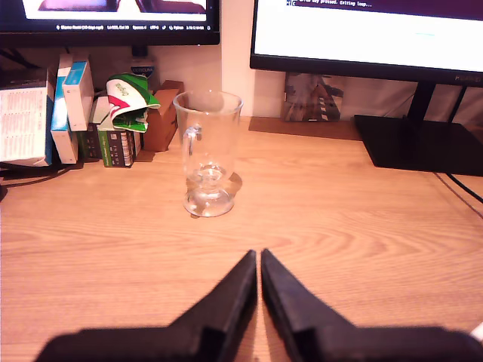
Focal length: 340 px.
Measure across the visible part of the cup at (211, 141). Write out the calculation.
Actual size ≈ 12.6 cm
Endpoints: (206, 89), (219, 215)
Apparent size = √((219 − 206)² + (215 − 89)²) = 127 px
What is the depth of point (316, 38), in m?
0.420
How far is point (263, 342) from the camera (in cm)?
23.3
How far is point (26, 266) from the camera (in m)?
0.273
